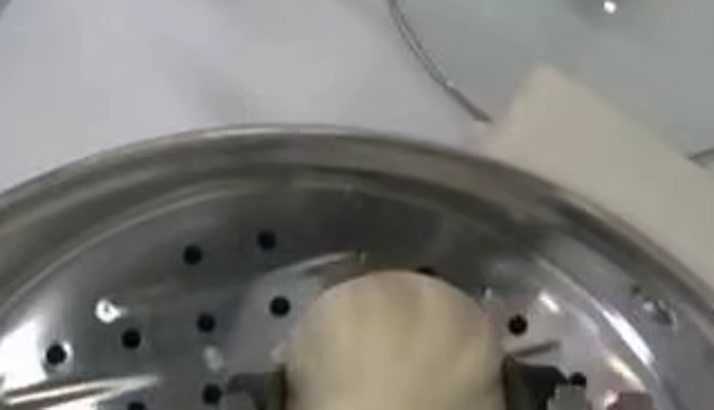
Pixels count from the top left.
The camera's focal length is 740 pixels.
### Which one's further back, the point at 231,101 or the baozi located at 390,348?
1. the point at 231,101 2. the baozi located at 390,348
1. the point at 231,101

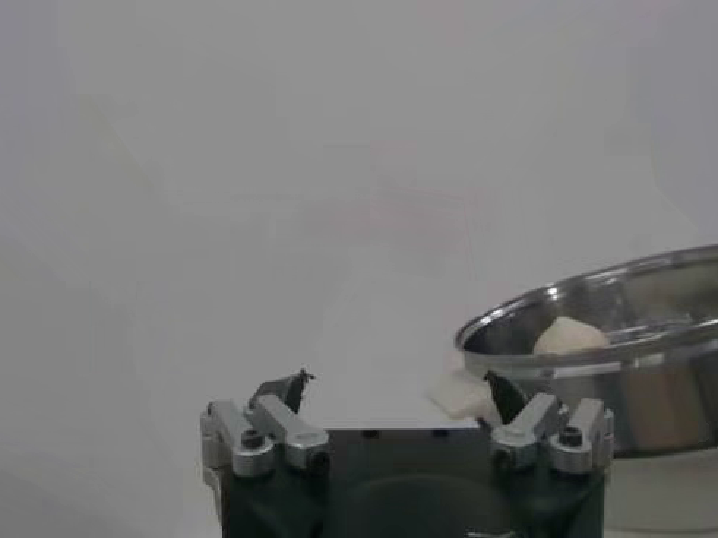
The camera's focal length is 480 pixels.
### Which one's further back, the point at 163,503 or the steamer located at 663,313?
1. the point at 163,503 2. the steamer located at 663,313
1. the point at 163,503

